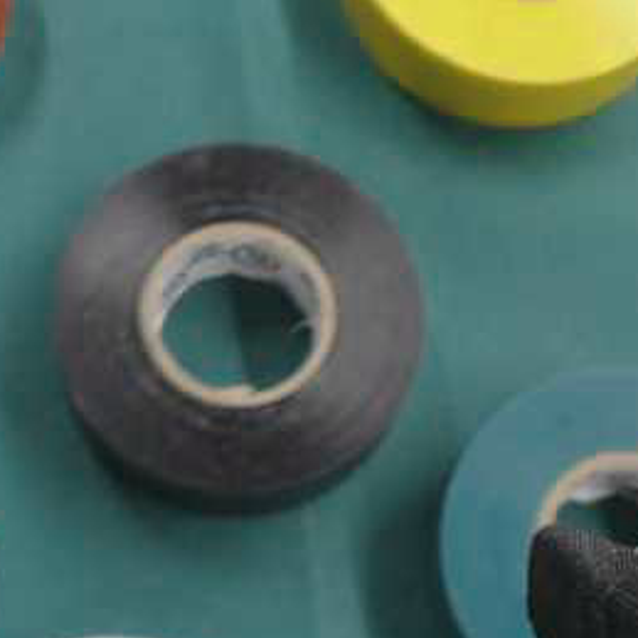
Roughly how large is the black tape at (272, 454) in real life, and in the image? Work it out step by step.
True size ≈ 6.8 cm
Edge pixels: (57, 326), (419, 326)
Size in the image = 419 - 57 = 362 px
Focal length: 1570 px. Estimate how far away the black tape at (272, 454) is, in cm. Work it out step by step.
Distance from the camera = focal length * true size / size in the image = 1570 * 6.8 / 362 = 29.5 cm
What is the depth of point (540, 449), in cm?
29.2
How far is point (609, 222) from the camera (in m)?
0.324
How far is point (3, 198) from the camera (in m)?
0.320
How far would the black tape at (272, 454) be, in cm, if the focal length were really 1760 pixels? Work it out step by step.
Distance from the camera = focal length * true size / size in the image = 1760 * 6.8 / 362 = 33.1 cm
